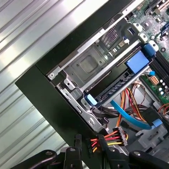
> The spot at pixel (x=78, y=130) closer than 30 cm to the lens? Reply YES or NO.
YES
